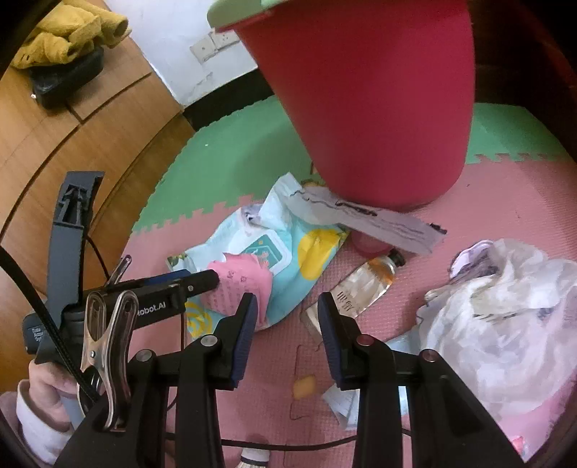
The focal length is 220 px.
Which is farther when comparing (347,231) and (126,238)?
(126,238)

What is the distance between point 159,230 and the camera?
0.44m

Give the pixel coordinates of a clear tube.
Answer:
(364, 284)

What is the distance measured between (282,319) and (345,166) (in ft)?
0.53

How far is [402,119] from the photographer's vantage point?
123mm

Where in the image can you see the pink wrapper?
(242, 284)

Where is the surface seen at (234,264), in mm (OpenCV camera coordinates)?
(-53, 23, 212)

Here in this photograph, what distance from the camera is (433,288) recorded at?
6.77 inches

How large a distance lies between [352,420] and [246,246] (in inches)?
8.46

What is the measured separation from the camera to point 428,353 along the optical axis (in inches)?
2.58

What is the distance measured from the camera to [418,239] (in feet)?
0.49

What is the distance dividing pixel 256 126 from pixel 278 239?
427 millimetres

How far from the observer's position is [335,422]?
0.463 ft

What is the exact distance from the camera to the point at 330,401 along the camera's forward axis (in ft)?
0.47

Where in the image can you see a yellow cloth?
[69, 36]

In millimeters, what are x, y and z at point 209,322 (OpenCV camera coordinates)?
(-83, 85, 211)

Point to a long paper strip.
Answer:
(364, 216)

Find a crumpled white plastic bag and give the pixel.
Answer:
(505, 317)

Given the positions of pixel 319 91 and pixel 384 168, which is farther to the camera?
pixel 384 168

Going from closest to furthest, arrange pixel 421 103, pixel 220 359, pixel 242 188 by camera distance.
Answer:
pixel 220 359 → pixel 421 103 → pixel 242 188

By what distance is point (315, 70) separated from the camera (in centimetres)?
11.1

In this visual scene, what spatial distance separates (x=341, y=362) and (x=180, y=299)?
0.11m
